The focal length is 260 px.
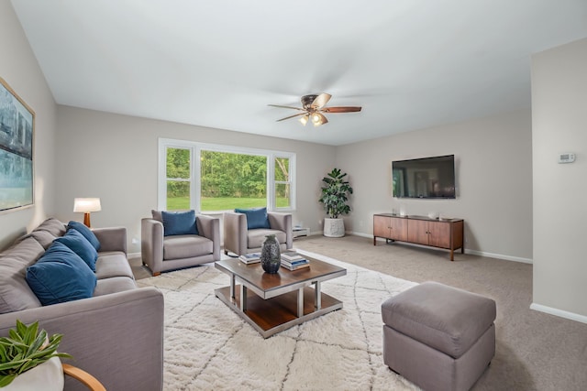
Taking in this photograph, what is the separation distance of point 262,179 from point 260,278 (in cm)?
406

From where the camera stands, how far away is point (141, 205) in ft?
15.0

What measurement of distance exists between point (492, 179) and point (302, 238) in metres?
3.87

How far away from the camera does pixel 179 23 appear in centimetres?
205

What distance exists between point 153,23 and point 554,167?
3681 mm

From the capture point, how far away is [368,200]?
6.46 m

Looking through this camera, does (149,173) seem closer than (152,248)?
No

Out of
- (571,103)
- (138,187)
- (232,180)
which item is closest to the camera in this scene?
(571,103)

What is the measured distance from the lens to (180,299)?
2.77m

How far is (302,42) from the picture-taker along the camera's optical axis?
7.54 feet

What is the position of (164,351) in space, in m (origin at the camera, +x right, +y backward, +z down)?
(-0.94, -1.91, 1.13)

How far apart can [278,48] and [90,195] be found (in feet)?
12.4

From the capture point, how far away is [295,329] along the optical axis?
219 centimetres

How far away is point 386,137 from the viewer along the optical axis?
19.8ft

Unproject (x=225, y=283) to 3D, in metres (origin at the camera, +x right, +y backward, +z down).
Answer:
(-0.85, -3.26, 1.09)

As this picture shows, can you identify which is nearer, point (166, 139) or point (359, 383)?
point (359, 383)

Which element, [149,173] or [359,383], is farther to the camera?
[149,173]

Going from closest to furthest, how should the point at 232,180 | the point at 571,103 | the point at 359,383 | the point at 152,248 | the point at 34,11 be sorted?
the point at 359,383 → the point at 34,11 → the point at 571,103 → the point at 152,248 → the point at 232,180

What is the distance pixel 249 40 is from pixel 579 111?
2.95 m

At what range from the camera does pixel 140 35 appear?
2207 mm

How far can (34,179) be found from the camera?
8.70 ft

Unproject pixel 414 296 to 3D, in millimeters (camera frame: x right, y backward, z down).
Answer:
(785, -1718, 657)

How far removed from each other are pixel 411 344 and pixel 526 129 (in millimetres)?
4341
